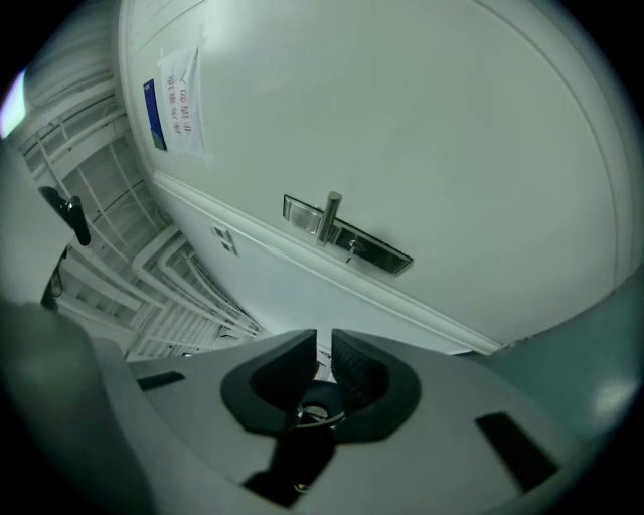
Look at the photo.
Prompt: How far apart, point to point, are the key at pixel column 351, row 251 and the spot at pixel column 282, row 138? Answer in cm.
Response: 28.4

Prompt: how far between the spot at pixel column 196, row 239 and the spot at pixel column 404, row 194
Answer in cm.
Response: 125.5

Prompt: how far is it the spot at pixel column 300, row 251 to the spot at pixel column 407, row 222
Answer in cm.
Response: 30.8

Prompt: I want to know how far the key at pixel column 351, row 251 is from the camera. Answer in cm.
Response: 36.5

